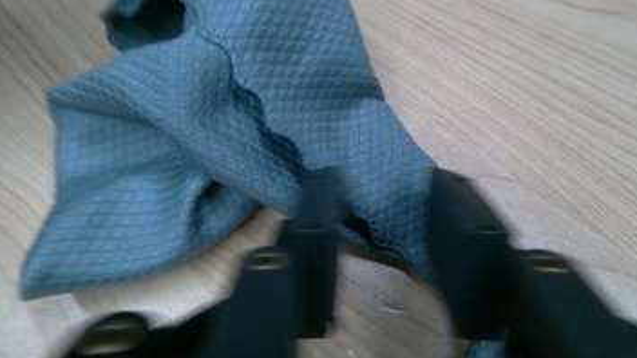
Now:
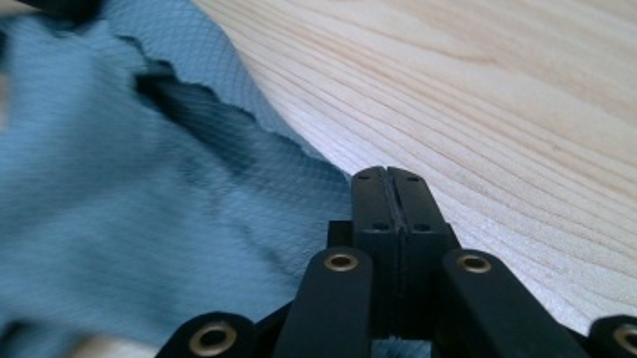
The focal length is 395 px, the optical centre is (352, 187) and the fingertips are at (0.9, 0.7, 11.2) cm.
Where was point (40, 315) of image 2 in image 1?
[230, 182]
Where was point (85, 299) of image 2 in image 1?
[265, 175]
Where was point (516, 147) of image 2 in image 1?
out of view
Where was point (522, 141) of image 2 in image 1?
out of view
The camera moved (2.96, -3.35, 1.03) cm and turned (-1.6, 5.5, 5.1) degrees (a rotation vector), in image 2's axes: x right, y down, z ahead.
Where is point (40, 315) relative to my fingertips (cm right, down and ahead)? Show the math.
Same point in image 1: (230, 182)
Lens distortion: small
With the camera's turn undone = (230, 182) rotated by (1.6, -5.5, -5.1) degrees = (187, 184)
Shift in x = 187 - 40 = 147 px
Pixels from centre = 187 - 352 = -165 px
Depth = (focal length × move right - pixels from centre × move ahead) / shift = (395 × 2.96 - (-165) × 1.03) / 147 = (1169.2 - (-169.95)) / 147 = 1339.15 / 147 = 9.1 cm
Right of the camera = (x - centre x) × depth / focal length = (40 - 352) × 9.1 / 395 = -7.2 cm
Down from the camera = (y - centre y) × depth / focal length = (315 - 187) × 9.1 / 395 = 2.9 cm
From the fingertips = (right, down, depth) - fingertips = (-7.2, 2.9, 9.1) - (0.9, 0.7, 11.2) = (-8.1, 2.2, -2.1) cm
Between the fingers? no
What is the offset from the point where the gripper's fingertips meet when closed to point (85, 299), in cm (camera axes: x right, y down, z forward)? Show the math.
Same point in image 1: (265, 175)
Lens distortion: small
With the camera's turn undone = (265, 175) rotated by (1.6, -5.5, -5.1) degrees = (223, 173)
Shift in x = 223 - 85 = 138 px
Pixels from centre = 223 - 352 = -129 px
Depth = (focal length × move right - pixels from centre × move ahead) / shift = (395 × 2.96 - (-129) × 1.03) / 138 = (1169.2 - (-132.87)) / 138 = 1302.07 / 138 = 9.4 cm
Right of the camera = (x - centre x) × depth / focal length = (85 - 352) × 9.4 / 395 = -6.4 cm
Down from the camera = (y - centre y) × depth / focal length = (299 - 187) × 9.4 / 395 = 2.7 cm
From the fingertips = (right, down, depth) - fingertips = (-6.4, 2.7, 9.4) - (0.9, 0.7, 11.2) = (-7.3, 2.0, -1.8) cm
Between the fingers? no
